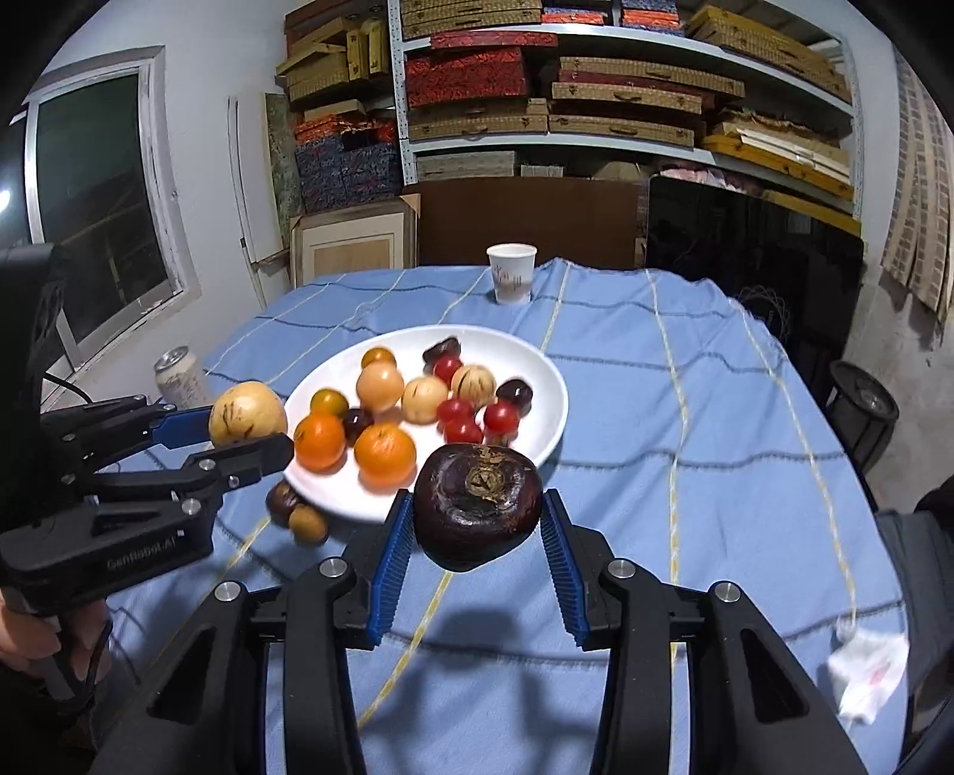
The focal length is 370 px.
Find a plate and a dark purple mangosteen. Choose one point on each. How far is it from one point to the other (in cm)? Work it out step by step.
Plate: at (537, 370), depth ≈ 34.6 cm
Dark purple mangosteen: at (477, 513), depth ≈ 10.3 cm
Gap in the image plane ≈ 8.6 cm
Depth gap = 34.6 - 10.3 = 24.3 cm
Total distance = sqrt(gap in the image plane^2 + depth gap^2) = sqrt(8.6^2 + 24.3^2) = 25.8 cm
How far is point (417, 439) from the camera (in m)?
0.31
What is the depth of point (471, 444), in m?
0.12
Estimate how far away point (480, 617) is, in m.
0.19
